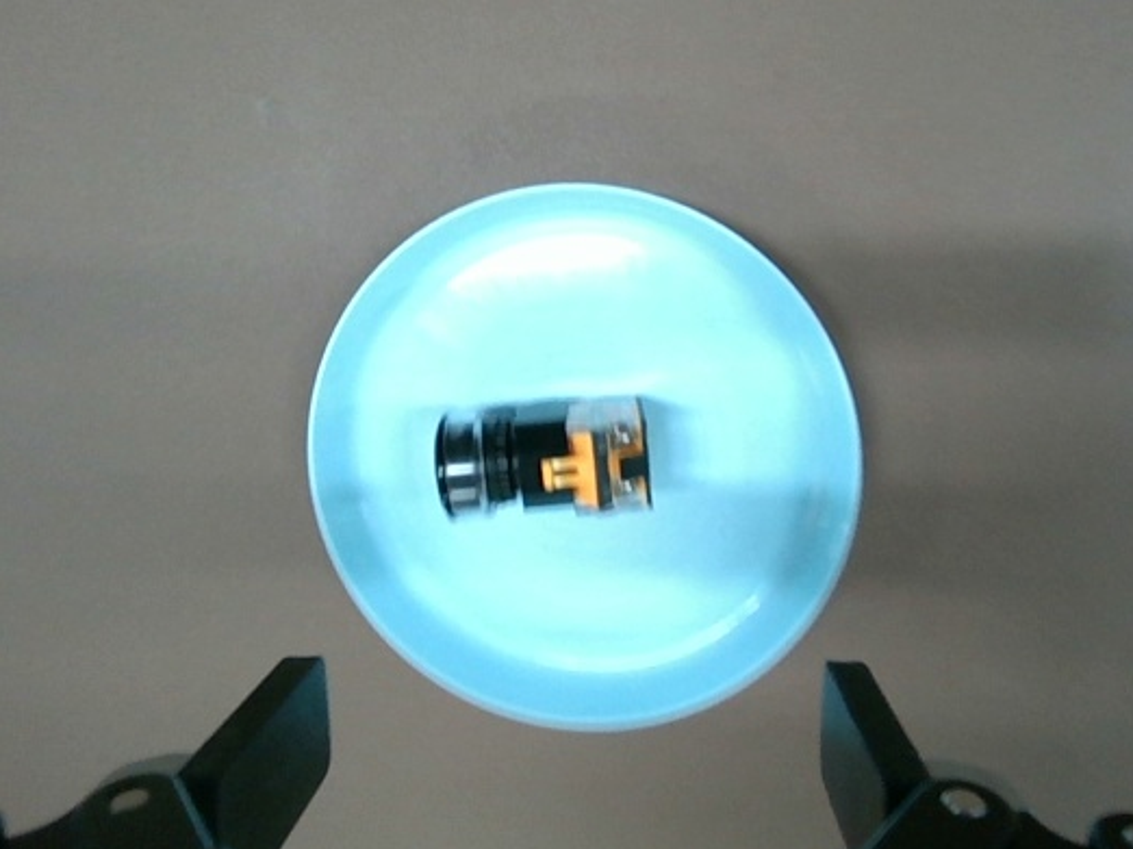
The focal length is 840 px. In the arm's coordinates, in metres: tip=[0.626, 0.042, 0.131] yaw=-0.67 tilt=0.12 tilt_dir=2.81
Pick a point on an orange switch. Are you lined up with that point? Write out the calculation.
Orange switch: pixel (550, 463)
Spot straight below the gripper: (638, 522)
Error right in the image ≈ -0.024 m
Error up in the image ≈ 0.028 m
Image right, in the arm's axes = (cos(yaw), sin(yaw)) = (cos(-0.67), sin(-0.67)) = (0.784, -0.621)
Image up, in the arm's axes = (-sin(yaw), cos(yaw)) = (0.621, 0.784)
Move = error right · image right + error up · image up = -0.024 · (0.784, -0.621) + 0.028 · (0.621, 0.784) = (-0.001, 0.037) m
Target = tip + move = (0.626, 0.042) + (-0.001, 0.037) = (0.625, 0.079) m
Distance to move = √((-0.001)² + 0.037²) = 0.037 m
Lined up (within 0.02 m)? 0.037 ≥ 0.02, so no
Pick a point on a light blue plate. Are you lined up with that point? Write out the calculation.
Light blue plate: pixel (578, 261)
Spot straight below the gripper: (638, 522)
Error right in the image ≈ -0.017 m
Error up in the image ≈ 0.090 m
Image right, in the arm's axes = (cos(yaw), sin(yaw)) = (cos(-0.67), sin(-0.67)) = (0.784, -0.621)
Image up, in the arm's axes = (-sin(yaw), cos(yaw)) = (0.621, 0.784)
Move = error right · image right + error up · image up = -0.017 · (0.784, -0.621) + 0.090 · (0.621, 0.784) = (0.043, 0.081) m
Target = tip + move = (0.626, 0.042) + (0.043, 0.081) = (0.669, 0.123) m
Distance to move = √(0.043² + 0.081²) = 0.092 m
Lined up (within 0.02 m)? 0.092 ≥ 0.02, so no
